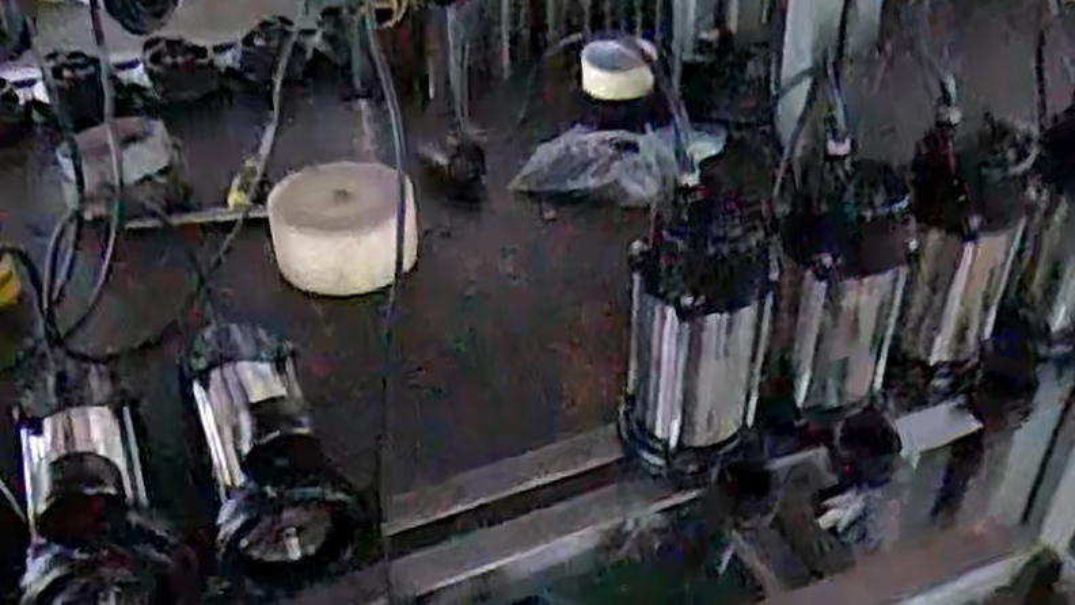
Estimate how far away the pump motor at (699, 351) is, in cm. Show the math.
Edge pixels: (703, 191), (687, 475)
Physical size ≈ 23.5 cm
Size in pixels = √((703 - 687)² + (475 - 191)²) = 284 px
Focal length ≈ 1070 px
Depth = focal length · physical size / size in pixels = 1070 · 23.5 / 284 = 88.5 cm
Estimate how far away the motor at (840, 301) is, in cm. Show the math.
Edge pixels: (829, 160), (841, 411)
Physical size ≈ 20.7 cm
Size in pixels = √((841 - 829)² + (411 - 160)²) = 251 px
Depth = focal length · physical size / size in pixels = 1070 · 20.7 / 251 = 88.2 cm
